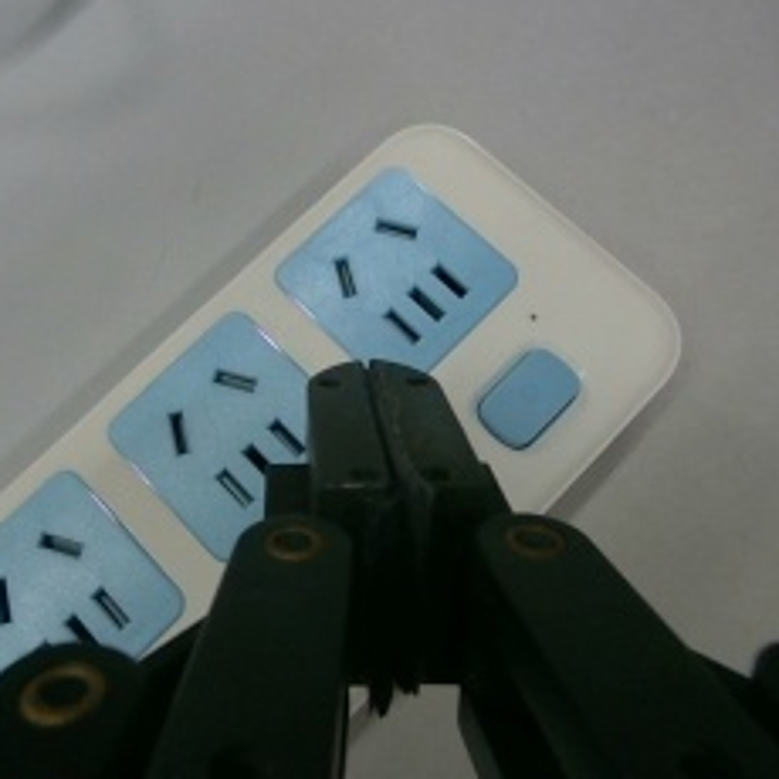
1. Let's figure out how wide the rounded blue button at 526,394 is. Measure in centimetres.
It's about 1.2 cm across.
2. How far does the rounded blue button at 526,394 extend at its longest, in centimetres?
My estimate is 1.9 cm.
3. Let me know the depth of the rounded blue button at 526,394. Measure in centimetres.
The camera is 13.1 cm from the rounded blue button at 526,394.
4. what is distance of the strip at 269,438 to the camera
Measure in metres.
The depth is 0.133 m.
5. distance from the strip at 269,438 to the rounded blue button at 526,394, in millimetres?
About 47 mm, straight-line.
